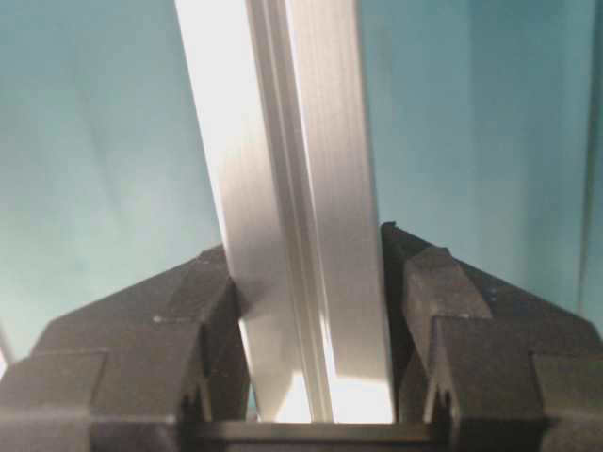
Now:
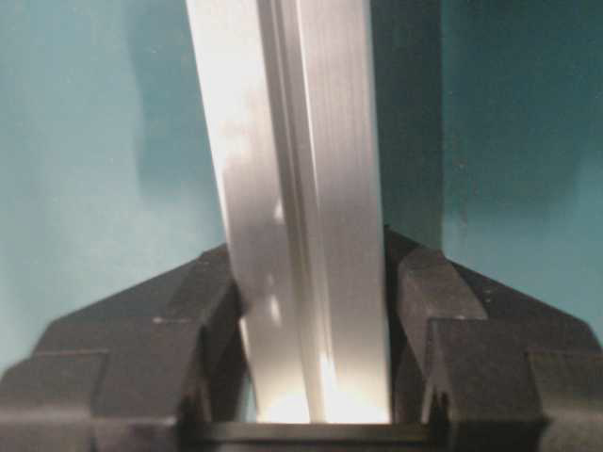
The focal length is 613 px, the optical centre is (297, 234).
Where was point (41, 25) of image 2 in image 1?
out of view
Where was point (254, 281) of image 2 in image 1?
moved
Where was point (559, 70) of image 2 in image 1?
out of view
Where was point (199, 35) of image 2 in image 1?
out of view
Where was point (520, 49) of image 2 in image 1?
out of view
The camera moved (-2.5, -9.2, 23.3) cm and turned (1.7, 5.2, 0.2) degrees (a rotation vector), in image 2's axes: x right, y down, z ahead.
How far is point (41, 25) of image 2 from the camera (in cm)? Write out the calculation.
Same point in image 1: out of view, so can't triangulate
Estimated depth: about 14.7 cm
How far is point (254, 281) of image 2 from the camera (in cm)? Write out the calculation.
Same point in image 1: it moved, so can't triangulate
Estimated depth: about 11.7 cm
